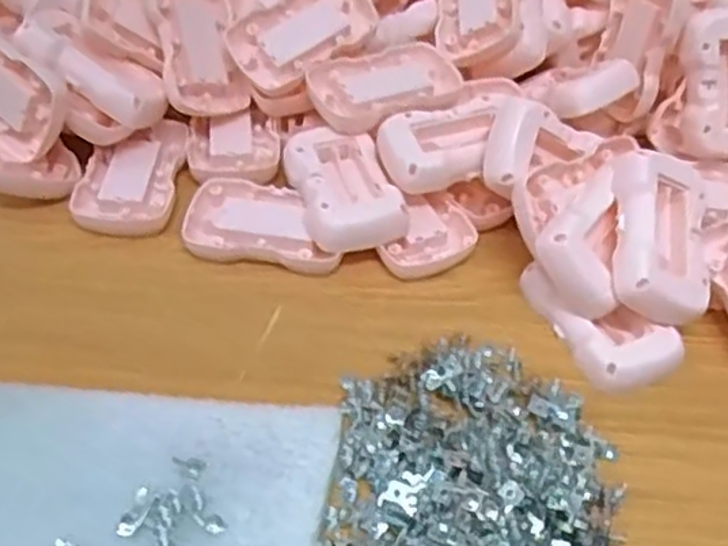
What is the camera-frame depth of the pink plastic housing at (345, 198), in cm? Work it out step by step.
Edges: (319, 127), (367, 249)
Physical size across the line of sight ≈ 7.4 cm
Apparent size = √((367 − 319)² + (249 − 127)²) = 131 px
Focal length ≈ 820 px
Distance from the camera = focal length × physical size ÷ apparent size = 820 × 7.4 ÷ 131 = 46.3 cm
